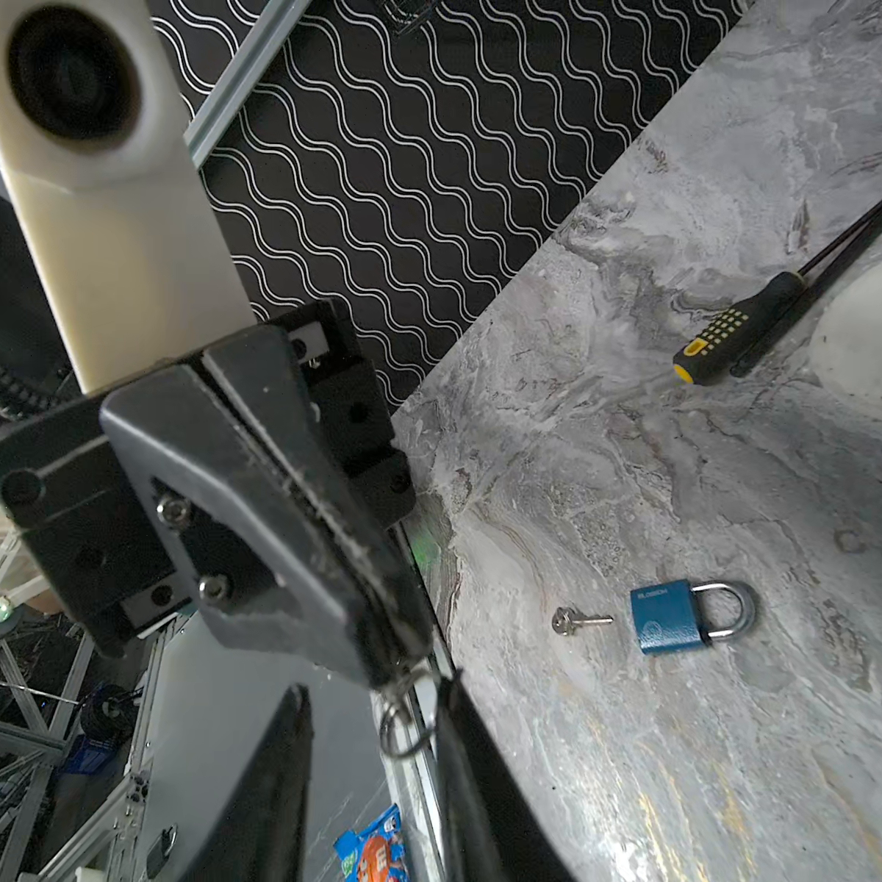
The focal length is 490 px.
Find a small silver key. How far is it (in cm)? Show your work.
Location: (571, 619)
Endpoints: (551, 621), (614, 621)
Size in pixels = 614 − 551 = 63 px
True size ≈ 4.1 cm
Distance = focal length × true size / size in pixels = 490 × 4.1 / 63 = 31.9 cm
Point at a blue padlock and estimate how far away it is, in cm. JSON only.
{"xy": [664, 604], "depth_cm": 29.8}
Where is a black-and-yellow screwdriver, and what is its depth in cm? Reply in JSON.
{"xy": [753, 323], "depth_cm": 34.3}
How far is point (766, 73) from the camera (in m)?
0.491
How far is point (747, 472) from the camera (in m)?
0.315
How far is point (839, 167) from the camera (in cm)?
37.6
